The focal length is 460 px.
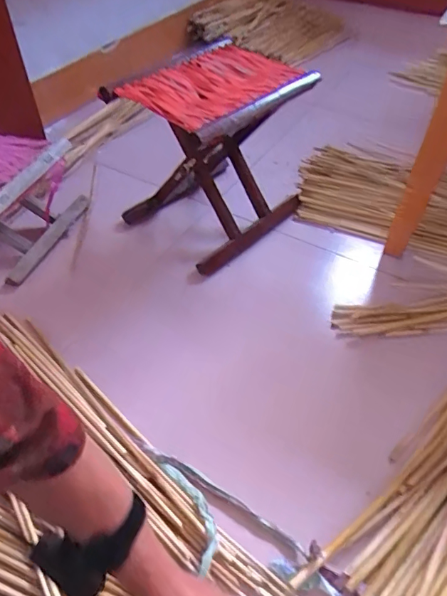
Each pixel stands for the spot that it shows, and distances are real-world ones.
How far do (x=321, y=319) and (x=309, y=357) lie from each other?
0.238ft

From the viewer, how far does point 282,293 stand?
897 mm

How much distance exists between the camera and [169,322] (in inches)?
35.58

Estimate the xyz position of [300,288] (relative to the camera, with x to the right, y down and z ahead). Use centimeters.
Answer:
(14.9, -1.9, 89.9)

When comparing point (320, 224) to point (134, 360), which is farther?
point (320, 224)

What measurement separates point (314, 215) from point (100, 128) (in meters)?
0.63

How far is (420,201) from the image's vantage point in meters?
1.06

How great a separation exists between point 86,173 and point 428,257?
2.663ft

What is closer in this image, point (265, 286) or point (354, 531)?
point (354, 531)

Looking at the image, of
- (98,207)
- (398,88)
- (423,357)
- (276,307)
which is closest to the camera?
(423,357)

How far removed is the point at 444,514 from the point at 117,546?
429 mm

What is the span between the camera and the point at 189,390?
0.89m

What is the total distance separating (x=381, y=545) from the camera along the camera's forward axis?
582mm

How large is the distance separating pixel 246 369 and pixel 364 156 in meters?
0.70

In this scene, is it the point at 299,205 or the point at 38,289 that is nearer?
the point at 38,289

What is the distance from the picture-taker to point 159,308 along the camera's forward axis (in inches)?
35.85

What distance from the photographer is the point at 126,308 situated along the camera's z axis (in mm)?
918

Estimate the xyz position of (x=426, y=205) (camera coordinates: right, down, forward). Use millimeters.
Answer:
(456, -209, 1042)

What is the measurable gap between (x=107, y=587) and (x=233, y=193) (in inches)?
29.91

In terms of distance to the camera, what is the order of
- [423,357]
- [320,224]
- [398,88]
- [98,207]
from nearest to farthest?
[423,357]
[320,224]
[98,207]
[398,88]

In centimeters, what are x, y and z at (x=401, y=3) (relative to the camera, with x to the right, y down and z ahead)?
(91.4, -150.9, 237.3)

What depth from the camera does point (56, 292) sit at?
0.92 metres

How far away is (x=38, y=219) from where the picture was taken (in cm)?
102.2
